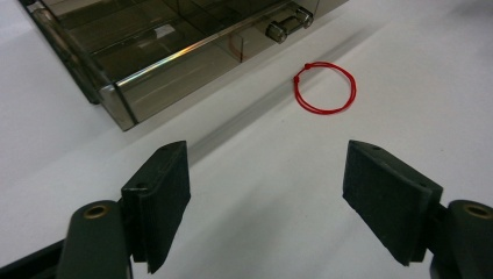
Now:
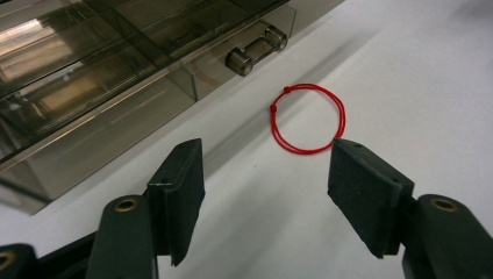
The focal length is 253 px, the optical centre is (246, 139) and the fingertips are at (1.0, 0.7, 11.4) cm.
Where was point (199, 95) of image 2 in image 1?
[243, 57]
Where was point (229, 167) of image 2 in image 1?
[261, 121]
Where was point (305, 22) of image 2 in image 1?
[325, 9]
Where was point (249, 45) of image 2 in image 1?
[283, 21]
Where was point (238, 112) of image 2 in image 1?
[267, 81]
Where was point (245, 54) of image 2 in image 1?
[281, 25]
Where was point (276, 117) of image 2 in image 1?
[299, 86]
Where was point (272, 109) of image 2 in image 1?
[295, 80]
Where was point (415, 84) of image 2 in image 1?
[415, 66]
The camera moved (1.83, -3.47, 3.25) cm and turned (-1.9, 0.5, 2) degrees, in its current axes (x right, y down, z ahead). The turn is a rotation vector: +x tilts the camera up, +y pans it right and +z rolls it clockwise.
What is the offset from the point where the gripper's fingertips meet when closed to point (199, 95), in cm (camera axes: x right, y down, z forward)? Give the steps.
Match in image 1: (243, 57)
Lens distortion: small
With the camera's turn undone = (243, 57) rotated by (1.9, -0.5, -2) degrees = (238, 48)
Shift in y = 48 - 95 = -47 px
Pixels from centre = 48 - 139 = -91 px
Depth = (focal length * move down - pixels from centre * move ahead) / shift = (253 * (-3.47) - (-91) * 3.25) / (-47) = (-877.91 - (-295.75)) / (-47) = -582.16 / (-47) = 12.4 cm
Right of the camera = (x - centre x) * depth / focal length = (199 - 246) * 12.4 / 253 = -2.3 cm
Down from the camera = (y - centre y) * depth / focal length = (95 - 139) * 12.4 / 253 = -2.2 cm
From the fingertips = (right, down, depth) - fingertips = (-2.3, -2.2, 12.4) - (1.0, 0.7, 11.4) = (-3.3, -2.9, 1.0) cm
Is that point where the fingertips would close? no
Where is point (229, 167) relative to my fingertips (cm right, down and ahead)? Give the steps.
Match in image 1: (261, 121)
Lens distortion: small
With the camera's turn undone = (261, 121) rotated by (1.9, -0.5, -2) degrees = (258, 112)
Shift in y = 112 - 167 = -55 px
Pixels from centre = 112 - 139 = -27 px
Depth = (focal length * move down - pixels from centre * move ahead) / shift = (253 * (-3.47) - (-27) * 3.25) / (-55) = (-877.91 - (-87.75)) / (-55) = -790.16 / (-55) = 14.4 cm
Right of the camera = (x - centre x) * depth / focal length = (229 - 246) * 14.4 / 253 = -1.0 cm
Down from the camera = (y - centre y) * depth / focal length = (167 - 139) * 14.4 / 253 = 1.6 cm
From the fingertips = (right, down, depth) - fingertips = (-1.0, 1.6, 14.4) - (1.0, 0.7, 11.4) = (-2.0, 0.9, 3.0) cm
Is that point where the fingertips would close? no
